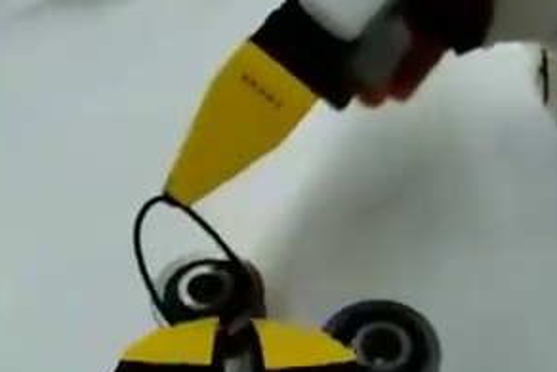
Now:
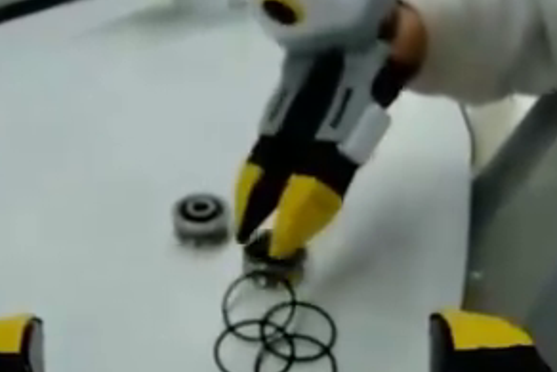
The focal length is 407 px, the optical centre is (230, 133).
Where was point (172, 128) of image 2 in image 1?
[124, 127]
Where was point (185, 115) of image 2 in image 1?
[141, 103]
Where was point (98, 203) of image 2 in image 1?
[23, 287]
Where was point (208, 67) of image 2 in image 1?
[160, 33]
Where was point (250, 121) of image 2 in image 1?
hidden
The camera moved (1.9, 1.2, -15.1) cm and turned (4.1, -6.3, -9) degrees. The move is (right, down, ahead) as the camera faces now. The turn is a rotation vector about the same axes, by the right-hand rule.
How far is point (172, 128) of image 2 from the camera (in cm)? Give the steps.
Same point in image 1: (124, 127)
Lens distortion: small
Corrected for the turn = (124, 127) rotated by (-4.1, 6.3, 9) degrees = (170, 143)
Disparity in y = 143 - 128 = 15 px
Pixels from centre = 143 - 133 = 10 px
Depth = (focal length * move down - pixels from centre * move ahead) / disparity = (407 * 1.2 - 10 * (-15.1)) / 15 = (488.4 - (-151)) / 15 = 639.4 / 15 = 42.6 cm
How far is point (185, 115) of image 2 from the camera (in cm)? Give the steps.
Same point in image 1: (141, 103)
Lens distortion: small
Corrected for the turn = (141, 103) rotated by (-4.1, 6.3, 9) degrees = (190, 123)
Disparity in y = 123 - 115 = 8 px, too small to triangulate
Depth ~ 46.2 cm
